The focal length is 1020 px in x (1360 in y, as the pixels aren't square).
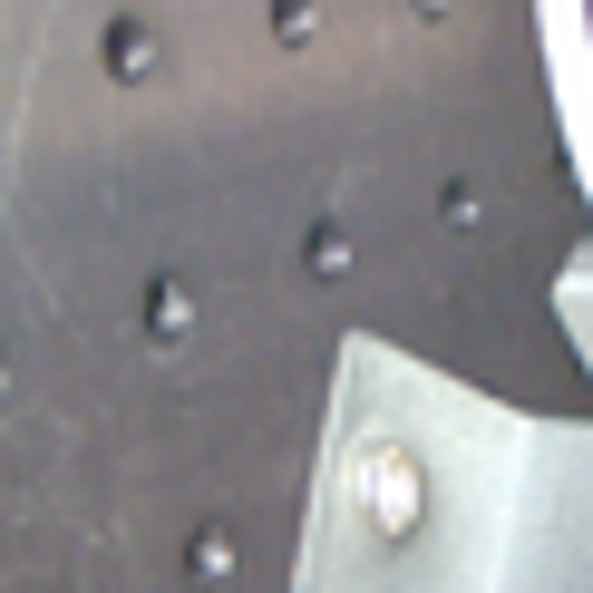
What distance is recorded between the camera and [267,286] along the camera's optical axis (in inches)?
5.26

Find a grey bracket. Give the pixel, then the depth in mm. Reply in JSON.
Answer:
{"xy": [490, 510], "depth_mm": 150}

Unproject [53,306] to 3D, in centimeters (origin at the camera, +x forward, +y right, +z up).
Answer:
(11.8, -2.9, -0.1)

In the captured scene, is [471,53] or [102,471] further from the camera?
[471,53]

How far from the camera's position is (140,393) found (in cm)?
12.4

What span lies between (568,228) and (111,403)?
0.265 ft

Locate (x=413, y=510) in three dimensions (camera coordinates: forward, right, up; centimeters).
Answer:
(13.6, 1.6, -2.2)

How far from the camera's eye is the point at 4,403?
11.5cm

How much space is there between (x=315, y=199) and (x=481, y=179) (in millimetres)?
30

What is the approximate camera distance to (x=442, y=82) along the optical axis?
149 millimetres

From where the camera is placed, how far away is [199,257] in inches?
5.06

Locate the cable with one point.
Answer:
[568,4]

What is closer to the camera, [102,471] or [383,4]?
[102,471]

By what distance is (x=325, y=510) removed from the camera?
0.136 meters

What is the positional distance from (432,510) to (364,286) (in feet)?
0.086

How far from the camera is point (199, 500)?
128 mm

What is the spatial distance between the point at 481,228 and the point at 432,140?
0.013 metres

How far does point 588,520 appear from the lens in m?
0.139
